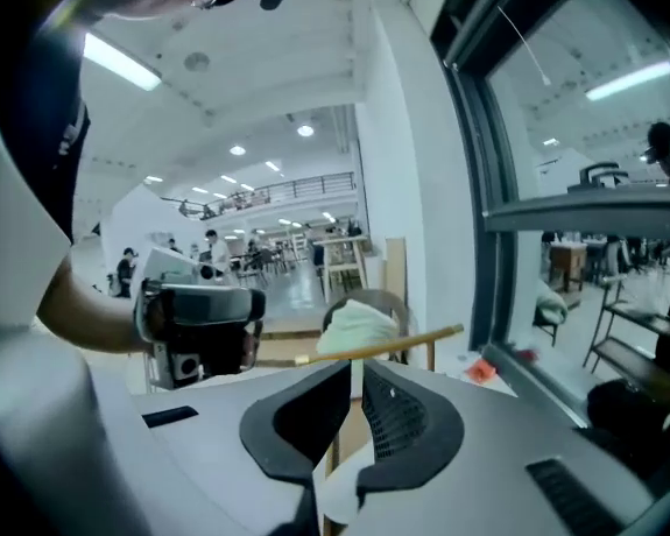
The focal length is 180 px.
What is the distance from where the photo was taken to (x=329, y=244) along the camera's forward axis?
203.7cm

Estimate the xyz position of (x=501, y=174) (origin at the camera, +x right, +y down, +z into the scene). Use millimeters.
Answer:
(685, -409, 499)

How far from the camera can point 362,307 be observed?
3.645ft

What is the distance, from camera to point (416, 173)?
0.620 metres

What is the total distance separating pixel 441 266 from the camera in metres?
0.661

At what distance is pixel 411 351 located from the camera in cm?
95.9

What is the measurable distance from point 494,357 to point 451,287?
42.1 cm

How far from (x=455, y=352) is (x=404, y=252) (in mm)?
631

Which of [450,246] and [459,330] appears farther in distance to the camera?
[450,246]

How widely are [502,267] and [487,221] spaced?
243 millimetres

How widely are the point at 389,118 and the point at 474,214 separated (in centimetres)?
76.5

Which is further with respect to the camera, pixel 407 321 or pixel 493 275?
pixel 407 321

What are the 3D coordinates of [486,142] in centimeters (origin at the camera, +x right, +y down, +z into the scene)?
(61.7, -54.3, 49.0)

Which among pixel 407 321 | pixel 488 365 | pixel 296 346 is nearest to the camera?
pixel 488 365

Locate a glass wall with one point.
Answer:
(582,154)

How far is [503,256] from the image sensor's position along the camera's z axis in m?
0.595

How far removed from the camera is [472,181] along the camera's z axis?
0.570 meters

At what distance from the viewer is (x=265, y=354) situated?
1496mm
